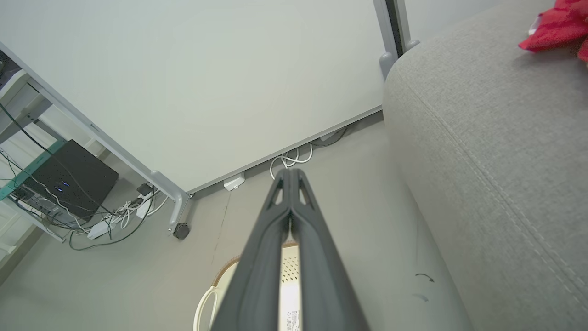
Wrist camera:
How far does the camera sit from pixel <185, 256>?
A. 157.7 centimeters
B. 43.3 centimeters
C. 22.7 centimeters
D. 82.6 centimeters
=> D. 82.6 centimeters
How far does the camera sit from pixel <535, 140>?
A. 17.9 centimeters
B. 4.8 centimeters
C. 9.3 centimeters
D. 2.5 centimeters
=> A. 17.9 centimeters
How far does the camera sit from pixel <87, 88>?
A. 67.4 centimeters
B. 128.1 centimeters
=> A. 67.4 centimeters
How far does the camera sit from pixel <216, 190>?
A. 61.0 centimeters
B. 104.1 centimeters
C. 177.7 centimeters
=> B. 104.1 centimeters
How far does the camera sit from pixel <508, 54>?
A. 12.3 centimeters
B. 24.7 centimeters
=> B. 24.7 centimeters
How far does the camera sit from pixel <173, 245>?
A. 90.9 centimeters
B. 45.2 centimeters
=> A. 90.9 centimeters
